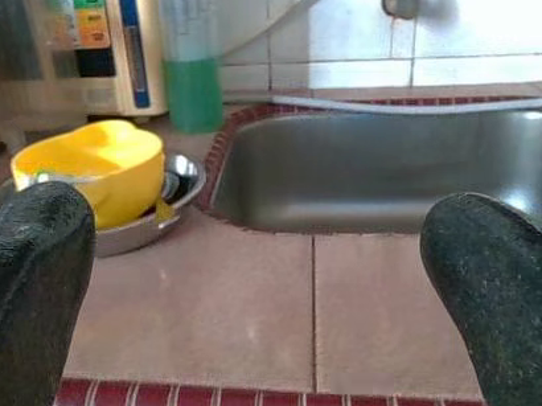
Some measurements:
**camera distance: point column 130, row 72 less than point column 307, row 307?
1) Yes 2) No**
2

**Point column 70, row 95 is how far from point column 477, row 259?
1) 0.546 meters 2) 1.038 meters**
1

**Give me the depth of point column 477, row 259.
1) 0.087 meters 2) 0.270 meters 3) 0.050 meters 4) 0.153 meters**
1

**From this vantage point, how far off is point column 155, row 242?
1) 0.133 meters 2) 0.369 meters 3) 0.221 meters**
2

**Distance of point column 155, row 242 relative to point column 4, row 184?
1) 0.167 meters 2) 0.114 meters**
1

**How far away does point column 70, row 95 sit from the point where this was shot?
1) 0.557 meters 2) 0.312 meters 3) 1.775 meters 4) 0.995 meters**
1

